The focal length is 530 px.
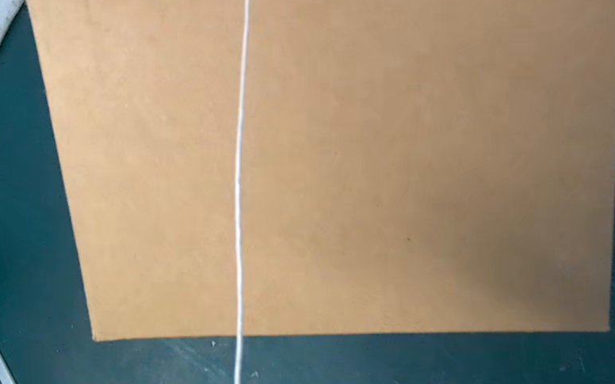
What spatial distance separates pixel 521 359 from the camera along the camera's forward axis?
1.064 feet

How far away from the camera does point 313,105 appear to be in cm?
15.2

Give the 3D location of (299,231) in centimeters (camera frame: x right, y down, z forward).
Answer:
(-0.3, 1.1, 16.2)

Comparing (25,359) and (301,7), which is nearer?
(301,7)

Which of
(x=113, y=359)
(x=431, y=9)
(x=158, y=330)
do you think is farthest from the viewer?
(x=113, y=359)

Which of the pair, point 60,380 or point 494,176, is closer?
point 494,176

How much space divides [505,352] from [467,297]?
0.589ft

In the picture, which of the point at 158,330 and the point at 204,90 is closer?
the point at 204,90

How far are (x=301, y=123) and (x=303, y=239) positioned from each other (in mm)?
33

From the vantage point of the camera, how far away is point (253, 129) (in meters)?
0.15

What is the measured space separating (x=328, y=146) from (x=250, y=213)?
30 millimetres

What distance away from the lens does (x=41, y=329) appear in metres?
0.40

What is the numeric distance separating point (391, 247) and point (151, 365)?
270mm

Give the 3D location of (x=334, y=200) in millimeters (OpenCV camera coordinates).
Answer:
(7, 2, 160)

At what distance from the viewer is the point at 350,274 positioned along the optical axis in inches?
6.53

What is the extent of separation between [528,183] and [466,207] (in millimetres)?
17

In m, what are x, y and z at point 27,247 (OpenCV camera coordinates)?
(-0.236, 0.043, 0.420)

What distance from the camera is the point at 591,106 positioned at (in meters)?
0.15

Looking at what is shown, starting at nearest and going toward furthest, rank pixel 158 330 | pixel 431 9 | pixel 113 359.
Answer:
pixel 431 9
pixel 158 330
pixel 113 359

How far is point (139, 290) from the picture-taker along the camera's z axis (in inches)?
6.78

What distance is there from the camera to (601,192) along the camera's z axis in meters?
0.16

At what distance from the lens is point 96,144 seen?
0.16 m

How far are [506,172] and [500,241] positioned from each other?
19 millimetres
